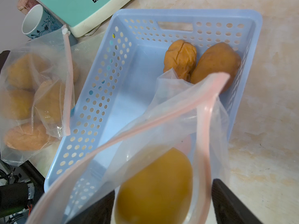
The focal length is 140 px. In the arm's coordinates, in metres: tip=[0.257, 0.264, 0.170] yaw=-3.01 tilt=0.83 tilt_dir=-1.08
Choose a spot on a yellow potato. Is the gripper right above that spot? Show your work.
Yellow potato: at (153, 194)
Spot straight below the gripper: (163, 188)
Error right in the picture ≈ -0.005 m
Error up in the picture ≈ -0.002 m
Picture right, in the arm's axes = (cos(yaw), sin(yaw)) = (cos(-3.01), sin(-3.01)) = (-0.991, -0.131)
Picture up, in the arm's axes = (-sin(yaw), cos(yaw)) = (0.131, -0.991)
Move = error right · picture right + error up · picture up = -0.005 · (-0.991, -0.131) + (-0.002) · (0.131, -0.991) = (0.005, 0.003) m
New position = tip + move = (0.257, 0.264) + (0.005, 0.003) = (0.262, 0.267) m
Distance to move = √(0.005² + 0.003²) = 0.006 m
Lined up (within 0.02 m)? 0.006 < 0.02, so yes
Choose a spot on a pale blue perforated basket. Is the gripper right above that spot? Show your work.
Pale blue perforated basket: at (183, 14)
Spot straight below the gripper: (163, 188)
Error right in the picture ≈ 0.008 m
Error up in the picture ≈ 0.217 m
Picture right, in the arm's axes = (cos(yaw), sin(yaw)) = (cos(-3.01), sin(-3.01)) = (-0.991, -0.131)
Picture up, in the arm's axes = (-sin(yaw), cos(yaw)) = (0.131, -0.991)
Move = error right · picture right + error up · picture up = 0.008 · (-0.991, -0.131) + 0.217 · (0.131, -0.991) = (0.020, -0.216) m
New position = tip + move = (0.257, 0.264) + (0.020, -0.216) = (0.277, 0.048) m
Distance to move = √(0.020² + (-0.216)²) = 0.217 m
Lined up (within 0.02 m)? 0.217 ≥ 0.02, so no
